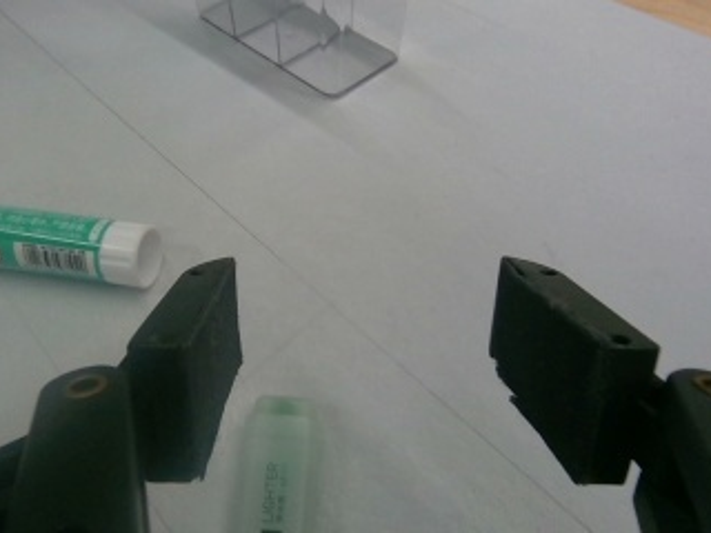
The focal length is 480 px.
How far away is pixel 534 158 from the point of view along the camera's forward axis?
244 millimetres

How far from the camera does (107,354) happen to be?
0.173 metres

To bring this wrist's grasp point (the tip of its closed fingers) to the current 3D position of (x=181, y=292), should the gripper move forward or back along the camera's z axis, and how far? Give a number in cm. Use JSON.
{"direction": "back", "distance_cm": 2.9}

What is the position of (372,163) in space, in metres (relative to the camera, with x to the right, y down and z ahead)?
(0.008, -0.050, 0.236)

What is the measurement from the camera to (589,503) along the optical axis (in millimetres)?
157

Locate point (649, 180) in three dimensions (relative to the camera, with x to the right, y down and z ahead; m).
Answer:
(0.141, -0.041, 0.240)

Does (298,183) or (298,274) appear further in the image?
(298,183)

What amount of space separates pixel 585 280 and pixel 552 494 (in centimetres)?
8.8

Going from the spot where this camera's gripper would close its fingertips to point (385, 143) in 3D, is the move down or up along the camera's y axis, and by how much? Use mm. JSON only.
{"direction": "up", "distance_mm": 70}

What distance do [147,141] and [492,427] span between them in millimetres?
205

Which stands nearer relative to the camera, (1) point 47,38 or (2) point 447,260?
(2) point 447,260

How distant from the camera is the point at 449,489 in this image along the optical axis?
0.512ft

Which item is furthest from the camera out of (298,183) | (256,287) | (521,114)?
(521,114)

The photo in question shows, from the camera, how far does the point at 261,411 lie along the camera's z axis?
15.1cm

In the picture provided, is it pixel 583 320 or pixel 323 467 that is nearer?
pixel 583 320

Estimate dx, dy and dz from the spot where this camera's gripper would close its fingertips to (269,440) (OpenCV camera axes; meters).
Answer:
(-0.027, 0.045, 0.033)

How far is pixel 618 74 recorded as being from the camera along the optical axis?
0.939ft

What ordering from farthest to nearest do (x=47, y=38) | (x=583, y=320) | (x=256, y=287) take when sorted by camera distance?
1. (x=47, y=38)
2. (x=256, y=287)
3. (x=583, y=320)

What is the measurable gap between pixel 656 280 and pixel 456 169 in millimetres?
97

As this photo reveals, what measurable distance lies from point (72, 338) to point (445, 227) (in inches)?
6.25

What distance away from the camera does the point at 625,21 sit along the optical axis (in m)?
0.319

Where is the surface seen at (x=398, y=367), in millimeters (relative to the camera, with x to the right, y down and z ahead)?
(15, 37, 178)

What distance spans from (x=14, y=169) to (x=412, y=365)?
0.685ft

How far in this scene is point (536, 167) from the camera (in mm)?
241

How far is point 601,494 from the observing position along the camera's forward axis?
0.159 metres

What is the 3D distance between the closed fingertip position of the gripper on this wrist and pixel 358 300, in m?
0.080

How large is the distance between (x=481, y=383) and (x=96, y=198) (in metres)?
0.184
